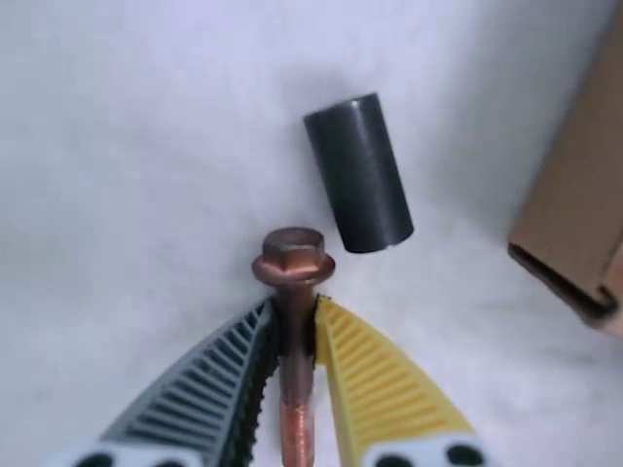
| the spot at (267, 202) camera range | 5 in |
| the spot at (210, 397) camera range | 4 in |
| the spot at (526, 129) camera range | 5 in |
